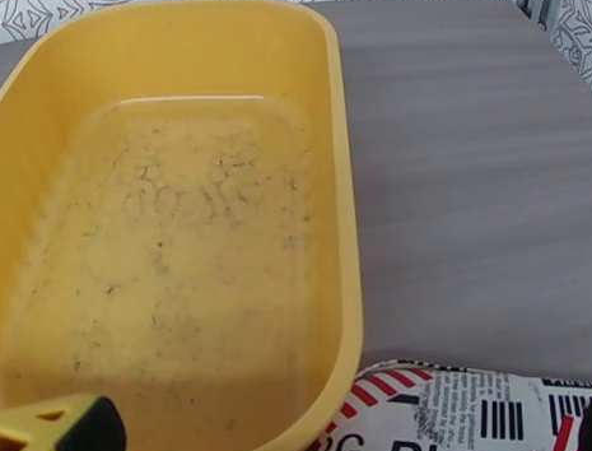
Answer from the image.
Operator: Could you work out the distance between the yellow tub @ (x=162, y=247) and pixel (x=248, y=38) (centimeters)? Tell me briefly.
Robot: From the yellow tub @ (x=162, y=247) to pixel (x=248, y=38) it is 12.4 cm.
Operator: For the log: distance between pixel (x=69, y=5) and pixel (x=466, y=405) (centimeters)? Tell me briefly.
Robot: Measured point to point, pixel (x=69, y=5) and pixel (x=466, y=405) are 42.4 cm apart.
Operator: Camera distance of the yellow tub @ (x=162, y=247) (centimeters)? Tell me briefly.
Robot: From where the picture was taken, the yellow tub @ (x=162, y=247) is about 23.6 cm away.
